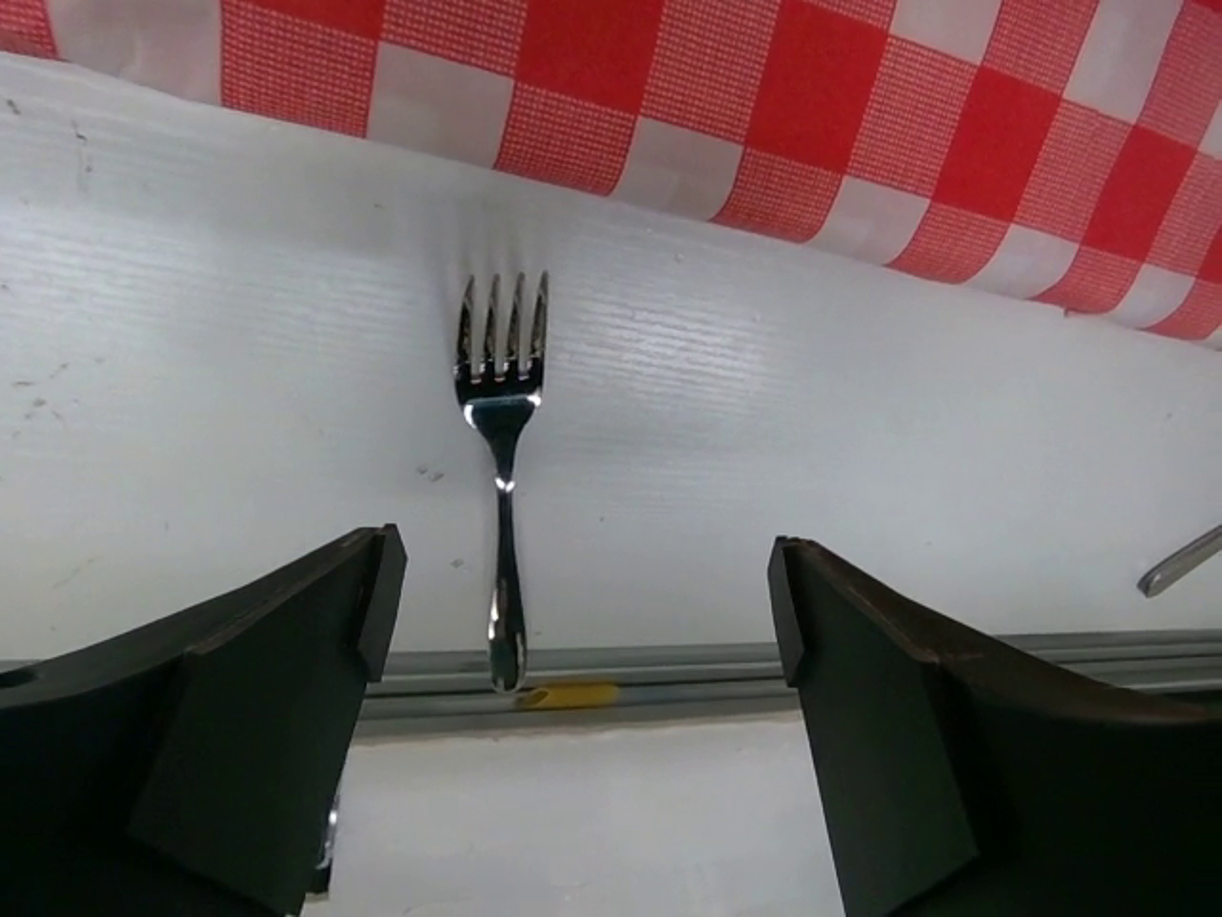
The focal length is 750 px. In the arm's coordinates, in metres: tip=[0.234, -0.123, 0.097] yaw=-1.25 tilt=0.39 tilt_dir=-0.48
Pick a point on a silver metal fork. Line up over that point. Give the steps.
Silver metal fork: at (499, 390)
Where the gripper would land: (507, 359)
Offset right in the image ≈ -0.003 m
Offset up in the image ≈ -0.009 m
Image right, in the arm's axes = (cos(yaw), sin(yaw)) = (cos(-1.25), sin(-1.25)) = (0.315, -0.949)
Image up, in the arm's axes = (-sin(yaw), cos(yaw)) = (0.949, 0.315)
Move = offset right · image right + offset up · image up = -0.003 · (0.315, -0.949) + (-0.009) · (0.949, 0.315) = (-0.009, 0.000) m
Goal = tip + move = (0.234, -0.123) + (-0.009, 0.000) = (0.225, -0.123) m
Length of the move = √((-0.009)² + 0.000²) = 0.009 m
Lined up to begin with (within 0.02 m)? 0.009 < 0.02, so yes
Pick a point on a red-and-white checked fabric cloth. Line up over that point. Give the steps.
Red-and-white checked fabric cloth: at (1016, 148)
Where the gripper would land: (507, 359)
Offset right in the image ≈ 0.138 m
Offset up in the image ≈ 0.055 m
Image right, in the arm's axes = (cos(yaw), sin(yaw)) = (cos(-1.25), sin(-1.25)) = (0.315, -0.949)
Image up, in the arm's axes = (-sin(yaw), cos(yaw)) = (0.949, 0.315)
Move = offset right · image right + offset up · image up = 0.138 · (0.315, -0.949) + 0.055 · (0.949, 0.315) = (0.096, -0.114) m
Goal = tip + move = (0.234, -0.123) + (0.096, -0.114) = (0.330, -0.237) m
Length of the move = √(0.096² + (-0.114)²) = 0.149 m
Lined up to begin with (within 0.02 m)? 0.149 ≥ 0.02, so no
